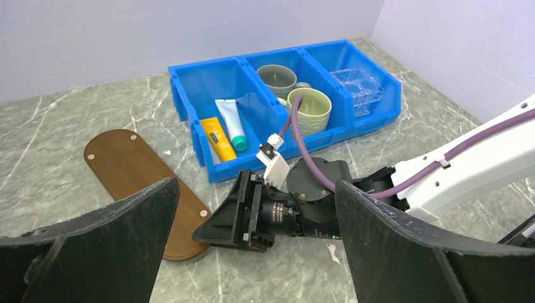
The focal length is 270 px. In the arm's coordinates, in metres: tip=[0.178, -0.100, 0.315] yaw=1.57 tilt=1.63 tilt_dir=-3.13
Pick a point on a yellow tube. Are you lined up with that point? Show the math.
Yellow tube: at (212, 127)
Where the gripper would land, going straight down: below the picture
Offset right in the picture ≈ -0.078 m
Offset up in the picture ≈ 0.338 m
Picture right, in the arm's axes = (cos(yaw), sin(yaw)) = (cos(1.57), sin(1.57)) = (0.001, 1.000)
Picture up, in the arm's axes = (-sin(yaw), cos(yaw)) = (-1.000, 0.001)
Move = offset right × picture right + offset up × picture up = -0.078 × (0.001, 1.000) + 0.338 × (-1.000, 0.001) = (-0.338, -0.078) m
Goal = tip + move = (0.178, -0.100) + (-0.338, -0.078) = (-0.160, -0.178) m
Length of the move = √((-0.338)² + (-0.078)²) = 0.347 m
Lined up (within 0.02 m)? 0.347 ≥ 0.02, so no
